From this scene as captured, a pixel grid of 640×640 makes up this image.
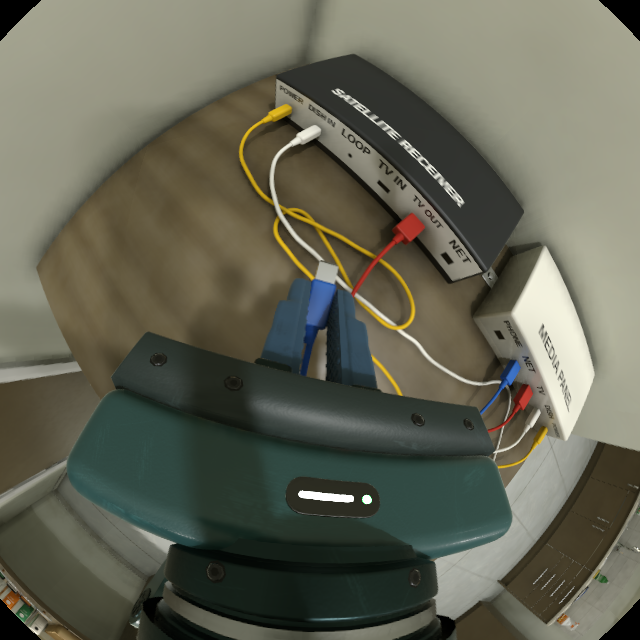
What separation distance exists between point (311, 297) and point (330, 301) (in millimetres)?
11

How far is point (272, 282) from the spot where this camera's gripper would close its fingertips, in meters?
0.09

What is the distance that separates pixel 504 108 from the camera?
0.491 ft

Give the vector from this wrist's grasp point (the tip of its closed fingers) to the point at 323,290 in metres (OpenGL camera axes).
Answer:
(0.002, 0.004, 0.005)

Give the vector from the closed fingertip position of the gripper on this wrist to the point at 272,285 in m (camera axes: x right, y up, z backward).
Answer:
(-0.044, 0.019, -0.080)

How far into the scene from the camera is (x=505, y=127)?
167 millimetres

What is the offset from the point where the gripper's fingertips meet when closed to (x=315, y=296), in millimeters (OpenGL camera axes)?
(-2, 1, 6)

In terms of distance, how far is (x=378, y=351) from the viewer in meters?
0.24

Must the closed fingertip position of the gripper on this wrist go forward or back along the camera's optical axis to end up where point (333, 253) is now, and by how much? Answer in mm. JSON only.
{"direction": "forward", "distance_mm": 87}

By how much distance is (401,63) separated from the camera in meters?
0.19

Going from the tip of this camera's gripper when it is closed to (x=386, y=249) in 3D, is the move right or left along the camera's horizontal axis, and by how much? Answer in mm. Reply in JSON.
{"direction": "right", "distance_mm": 60}

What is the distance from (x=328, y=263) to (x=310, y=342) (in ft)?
0.16

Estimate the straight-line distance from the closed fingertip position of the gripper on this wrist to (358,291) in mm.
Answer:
101

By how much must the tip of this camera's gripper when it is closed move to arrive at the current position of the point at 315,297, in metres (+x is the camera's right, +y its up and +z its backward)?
(-0.002, 0.000, 0.006)

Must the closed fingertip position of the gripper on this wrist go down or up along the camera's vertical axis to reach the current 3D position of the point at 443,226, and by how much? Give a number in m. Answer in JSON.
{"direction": "up", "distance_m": 0.073}

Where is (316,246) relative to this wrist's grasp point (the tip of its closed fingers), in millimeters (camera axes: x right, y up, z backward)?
(-3, 59, -89)

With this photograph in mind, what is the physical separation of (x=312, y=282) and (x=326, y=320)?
0.077 ft

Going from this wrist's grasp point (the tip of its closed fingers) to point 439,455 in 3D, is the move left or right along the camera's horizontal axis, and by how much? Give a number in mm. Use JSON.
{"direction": "right", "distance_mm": 33}

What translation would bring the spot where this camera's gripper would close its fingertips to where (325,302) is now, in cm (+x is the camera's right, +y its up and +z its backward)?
(0.3, -0.2, 0.5)

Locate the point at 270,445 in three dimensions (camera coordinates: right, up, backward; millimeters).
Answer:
(-10, -26, -47)
